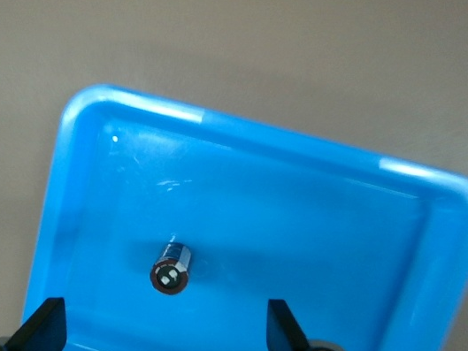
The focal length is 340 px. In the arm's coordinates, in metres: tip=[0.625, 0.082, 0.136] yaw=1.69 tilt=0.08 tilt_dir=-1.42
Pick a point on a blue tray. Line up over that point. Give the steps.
Blue tray: pixel (353, 234)
Spot straight below the gripper: (188, 248)
Error right in the picture ≈ 0.140 m
Error up in the picture ≈ 0.008 m
Picture right, in the arm's axes = (cos(yaw), sin(yaw)) = (cos(1.69), sin(1.69)) = (-0.119, 0.993)
Picture up, in the arm's axes = (-sin(yaw), cos(yaw)) = (-0.993, -0.119)
Move = error right × picture right + error up × picture up = 0.140 × (-0.119, 0.993) + 0.008 × (-0.993, -0.119) = (-0.025, 0.138) m
New position = tip + move = (0.625, 0.082) + (-0.025, 0.138) = (0.600, 0.220) m
Distance to move = √((-0.025)² + 0.138²) = 0.140 m
Lined up before moving (within 0.02 m)? 0.140 ≥ 0.02, so no
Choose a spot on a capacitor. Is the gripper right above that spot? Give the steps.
Capacitor: pixel (170, 270)
Spot straight below the gripper: (188, 248)
Error right in the picture ≈ -0.012 m
Error up in the picture ≈ -0.009 m
Picture right, in the arm's axes = (cos(yaw), sin(yaw)) = (cos(1.69), sin(1.69)) = (-0.119, 0.993)
Picture up, in the arm's axes = (-sin(yaw), cos(yaw)) = (-0.993, -0.119)
Move = error right × picture right + error up × picture up = -0.012 × (-0.119, 0.993) + (-0.009) × (-0.993, -0.119) = (0.010, -0.011) m
New position = tip + move = (0.625, 0.082) + (0.010, -0.011) = (0.635, 0.071) m
Distance to move = √(0.010² + (-0.011)²) = 0.015 m
Lined up (within 0.02 m)? 0.015 < 0.02, so yes
